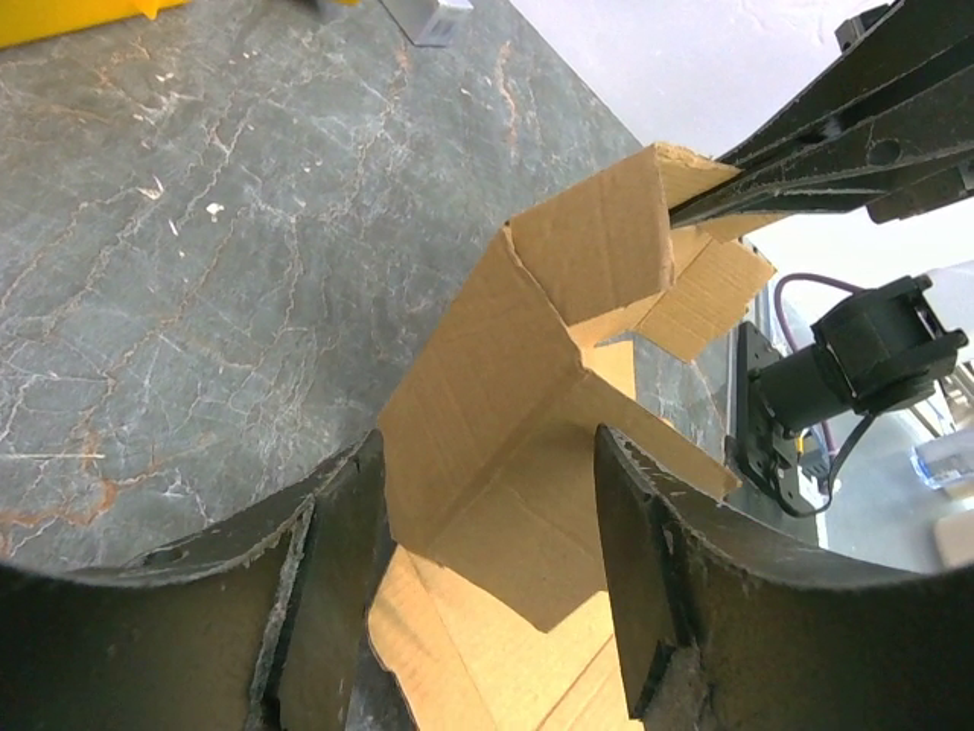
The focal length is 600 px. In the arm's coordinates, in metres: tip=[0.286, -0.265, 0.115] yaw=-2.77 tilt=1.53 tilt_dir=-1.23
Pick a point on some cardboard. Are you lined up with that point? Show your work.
Cardboard: pixel (492, 620)
Going straight down, the gripper lands at: (322, 564)
Gap right in the image: about 0.073 m
Gap up in the image: about -0.010 m
Image right, in the arm's axes = (cos(yaw), sin(yaw)) = (cos(-2.77), sin(-2.77)) = (-0.932, -0.363)
Image up, in the arm's axes = (-sin(yaw), cos(yaw)) = (0.363, -0.932)
Move = gap right * image right + gap up * image up = 0.073 * (-0.932, -0.363) + (-0.010) * (0.363, -0.932) = (-0.072, -0.017) m
New position = tip + move = (0.286, -0.265) + (-0.072, -0.017) = (0.214, -0.282) m
Length of the move = sqrt((-0.072)^2 + (-0.017)^2) = 0.074 m
Lined up (within 0.02 m)? 0.074 >= 0.02, so no
